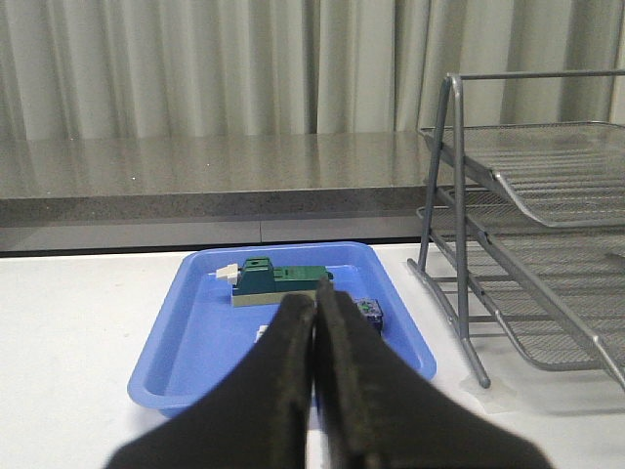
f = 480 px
1. how far away is pixel (331, 410) from the camera in this shot
Answer in centimetres. Round it.
8
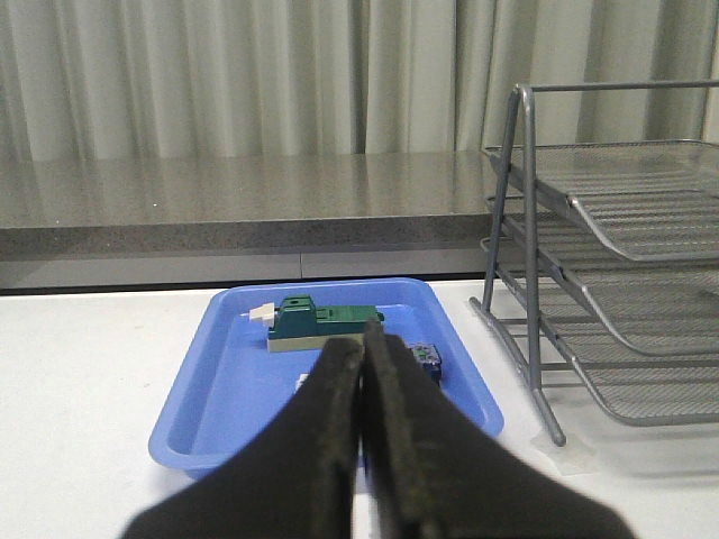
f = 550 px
2. how far away is pixel (172, 93) from the camera in this shot
Answer in centimetres. Round it.
129
